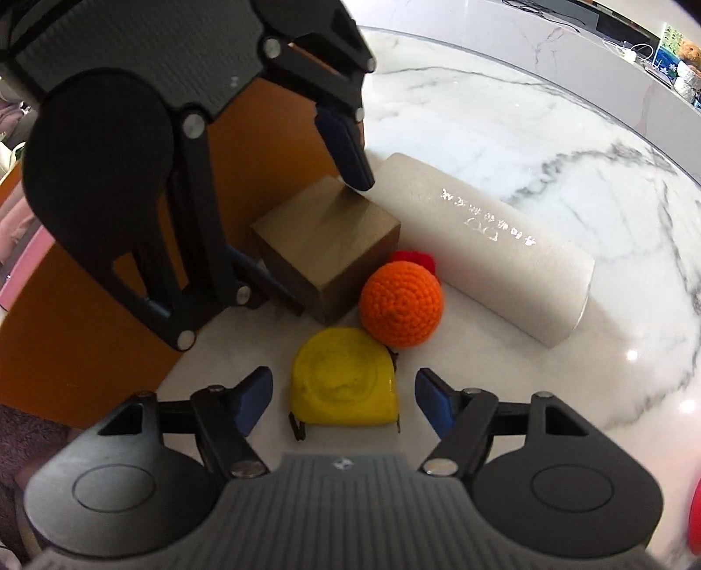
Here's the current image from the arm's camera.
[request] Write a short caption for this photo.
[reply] Black robot grippers work around a small group of objects on a table.
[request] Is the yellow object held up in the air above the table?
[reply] No, it is resting on the table.
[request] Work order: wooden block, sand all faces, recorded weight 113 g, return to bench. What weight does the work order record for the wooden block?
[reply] 113 g
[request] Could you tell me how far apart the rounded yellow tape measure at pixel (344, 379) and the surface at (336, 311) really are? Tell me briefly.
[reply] 40 mm
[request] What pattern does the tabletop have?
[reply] Grey marble-like veins on white
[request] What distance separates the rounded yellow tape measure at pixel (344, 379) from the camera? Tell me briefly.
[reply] 129 mm from the camera.
